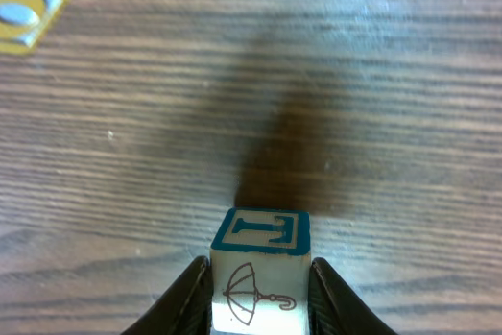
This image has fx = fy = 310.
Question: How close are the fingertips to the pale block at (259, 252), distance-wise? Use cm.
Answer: 1.5cm.

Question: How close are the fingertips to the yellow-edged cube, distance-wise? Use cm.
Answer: 11.2cm.

